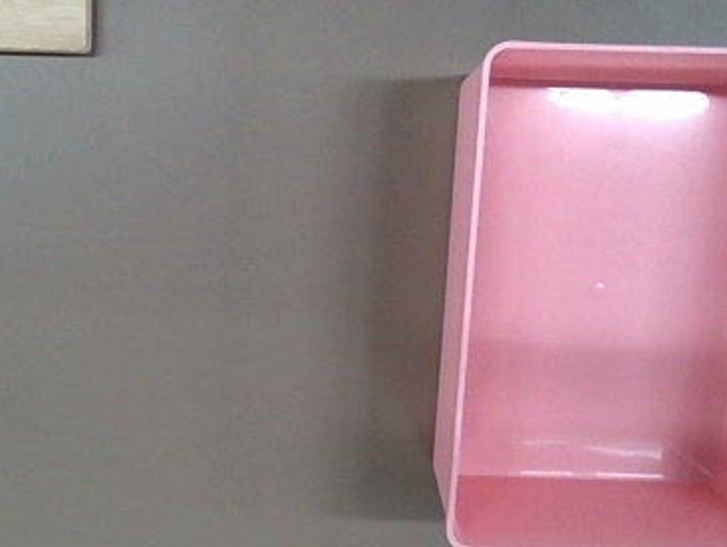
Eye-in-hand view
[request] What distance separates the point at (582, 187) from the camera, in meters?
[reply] approximately 0.583 m
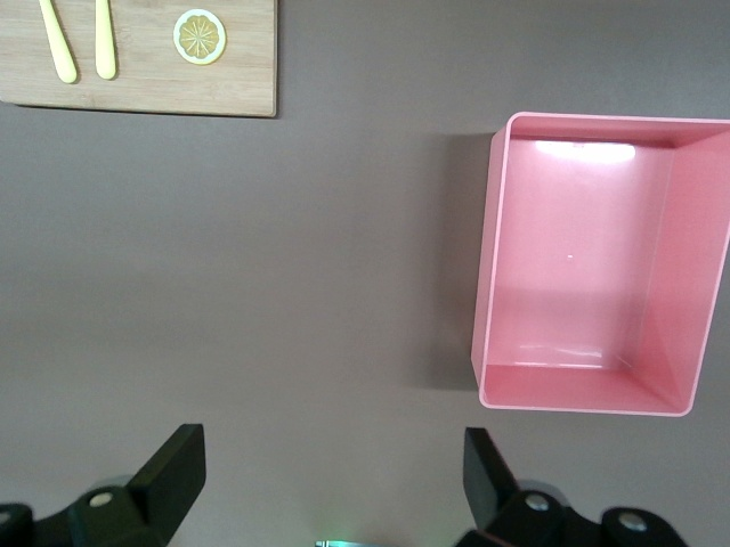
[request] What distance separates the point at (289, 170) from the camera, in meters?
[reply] approximately 0.552 m
